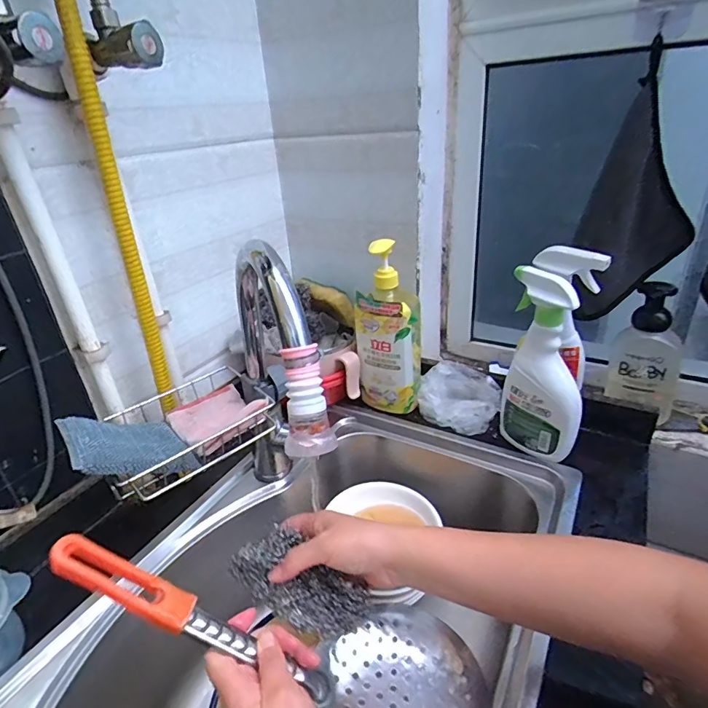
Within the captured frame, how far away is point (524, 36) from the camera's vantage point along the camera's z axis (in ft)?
2.96

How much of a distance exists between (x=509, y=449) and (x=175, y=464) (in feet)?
1.41

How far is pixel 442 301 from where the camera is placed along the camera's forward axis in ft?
2.69

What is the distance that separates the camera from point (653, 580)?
0.30 m

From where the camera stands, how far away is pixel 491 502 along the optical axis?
643 mm

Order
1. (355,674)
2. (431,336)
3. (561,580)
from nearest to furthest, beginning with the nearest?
1. (561,580)
2. (355,674)
3. (431,336)

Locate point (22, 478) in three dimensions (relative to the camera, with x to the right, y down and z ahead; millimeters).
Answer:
(-368, 138, 499)

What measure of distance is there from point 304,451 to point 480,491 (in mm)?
390

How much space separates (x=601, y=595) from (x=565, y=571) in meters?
0.03

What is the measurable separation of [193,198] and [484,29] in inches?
32.96

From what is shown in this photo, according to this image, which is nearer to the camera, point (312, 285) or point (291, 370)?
point (291, 370)

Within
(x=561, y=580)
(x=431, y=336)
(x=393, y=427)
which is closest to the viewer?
(x=561, y=580)

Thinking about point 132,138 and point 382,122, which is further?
point 382,122

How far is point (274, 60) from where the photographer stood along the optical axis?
0.67 metres

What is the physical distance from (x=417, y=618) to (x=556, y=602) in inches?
5.41

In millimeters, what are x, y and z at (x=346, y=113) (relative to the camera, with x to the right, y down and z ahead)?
(-11, -353, 660)

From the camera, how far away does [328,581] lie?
391mm

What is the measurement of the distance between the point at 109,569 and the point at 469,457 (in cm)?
45.2

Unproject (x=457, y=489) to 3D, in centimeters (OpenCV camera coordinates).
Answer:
(15.2, 20.0, 66.3)

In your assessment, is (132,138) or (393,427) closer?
(132,138)

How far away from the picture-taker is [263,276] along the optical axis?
13.85 inches

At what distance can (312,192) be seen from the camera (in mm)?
738

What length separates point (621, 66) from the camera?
57.8cm
